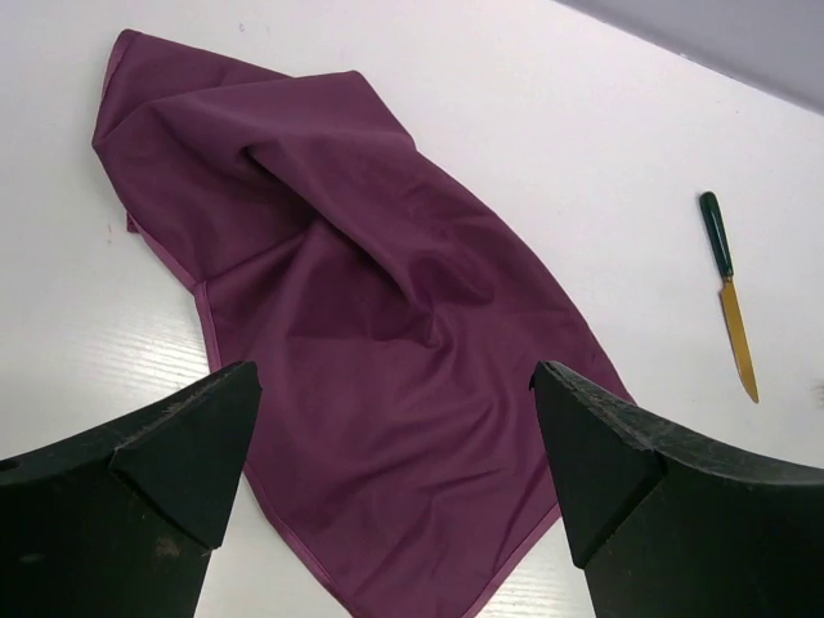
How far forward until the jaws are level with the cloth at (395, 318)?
Around 13.5 centimetres to go.

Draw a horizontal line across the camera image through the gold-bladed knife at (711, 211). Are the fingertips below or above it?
The fingertips appear below the gold-bladed knife at (711, 211) in the camera image.

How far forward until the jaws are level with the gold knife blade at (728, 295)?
Around 21.9 centimetres to go.

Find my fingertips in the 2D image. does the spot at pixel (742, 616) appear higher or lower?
In the 2D image, the spot at pixel (742, 616) appears lower than the fingertips.

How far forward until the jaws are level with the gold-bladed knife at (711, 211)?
Around 28.2 centimetres to go.

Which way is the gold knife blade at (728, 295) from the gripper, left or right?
Confirmed: right.

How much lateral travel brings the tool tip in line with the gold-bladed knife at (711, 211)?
About 28.0 centimetres right.

